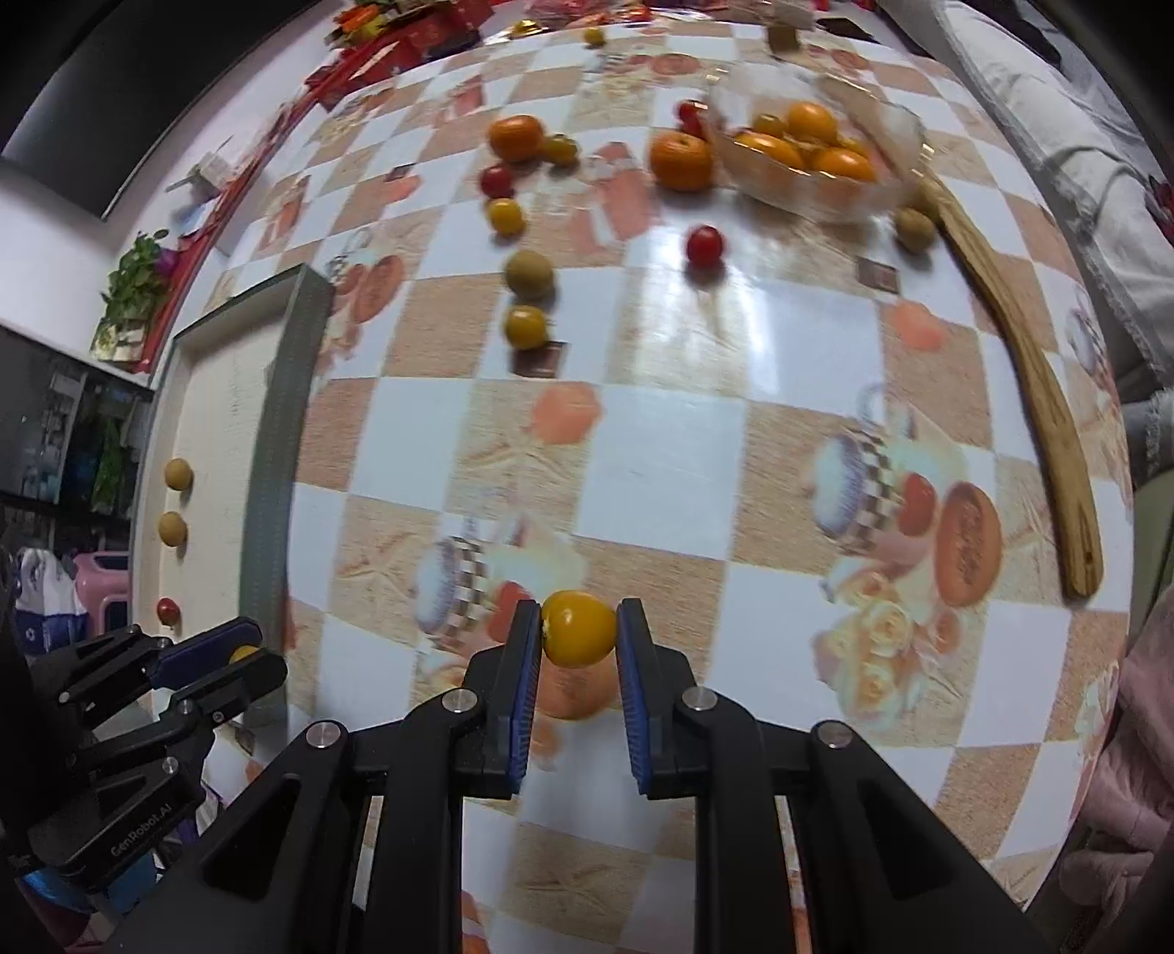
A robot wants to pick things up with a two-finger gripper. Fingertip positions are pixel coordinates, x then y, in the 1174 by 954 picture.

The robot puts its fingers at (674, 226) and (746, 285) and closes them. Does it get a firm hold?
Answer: Yes

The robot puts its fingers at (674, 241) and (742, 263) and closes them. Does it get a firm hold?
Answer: Yes

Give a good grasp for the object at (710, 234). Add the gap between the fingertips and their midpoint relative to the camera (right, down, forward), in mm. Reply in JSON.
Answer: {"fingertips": [[667, 244], [745, 266]], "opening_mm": 40, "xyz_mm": [62, -117, 185]}

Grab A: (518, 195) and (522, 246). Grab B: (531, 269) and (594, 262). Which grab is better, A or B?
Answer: A

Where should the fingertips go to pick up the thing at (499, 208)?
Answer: [[478, 241], [542, 206]]

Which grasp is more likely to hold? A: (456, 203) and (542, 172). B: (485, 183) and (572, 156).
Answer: A

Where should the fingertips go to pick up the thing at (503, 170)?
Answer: [[470, 195], [527, 178]]

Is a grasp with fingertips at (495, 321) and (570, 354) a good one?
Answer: Yes

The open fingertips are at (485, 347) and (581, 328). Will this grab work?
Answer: Yes

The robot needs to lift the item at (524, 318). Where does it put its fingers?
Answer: [[494, 363], [570, 310]]

